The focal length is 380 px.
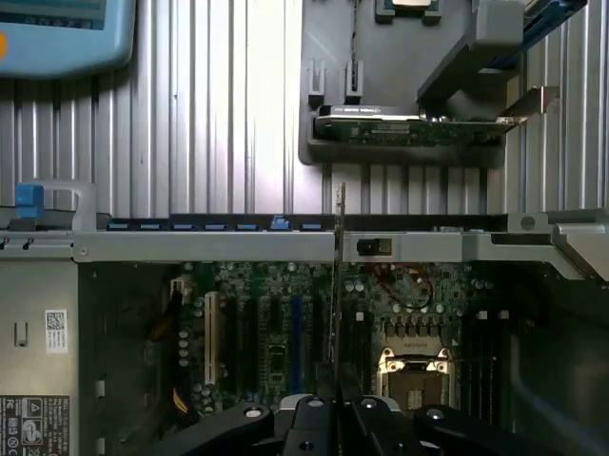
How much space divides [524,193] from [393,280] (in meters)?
0.167

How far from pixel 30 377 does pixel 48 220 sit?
121 millimetres

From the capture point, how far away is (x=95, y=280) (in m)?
0.236

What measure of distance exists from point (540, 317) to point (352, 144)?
22.6 cm

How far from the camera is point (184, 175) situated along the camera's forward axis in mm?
382

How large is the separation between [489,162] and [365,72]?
0.157m

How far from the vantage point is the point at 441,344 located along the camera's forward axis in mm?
364

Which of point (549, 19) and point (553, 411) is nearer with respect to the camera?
point (549, 19)

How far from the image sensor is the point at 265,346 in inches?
14.45

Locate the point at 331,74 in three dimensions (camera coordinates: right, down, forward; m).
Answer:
(0.028, -0.158, 0.373)

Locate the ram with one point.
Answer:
(341,275)

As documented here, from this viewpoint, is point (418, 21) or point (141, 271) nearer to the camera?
point (141, 271)

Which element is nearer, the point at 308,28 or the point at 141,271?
the point at 141,271

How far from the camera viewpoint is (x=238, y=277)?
1.203ft

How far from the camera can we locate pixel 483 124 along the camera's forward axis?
297mm

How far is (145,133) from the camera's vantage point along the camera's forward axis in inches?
15.07

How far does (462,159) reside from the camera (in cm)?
38.1

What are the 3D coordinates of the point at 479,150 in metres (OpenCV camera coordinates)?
(0.180, -0.084, 0.381)
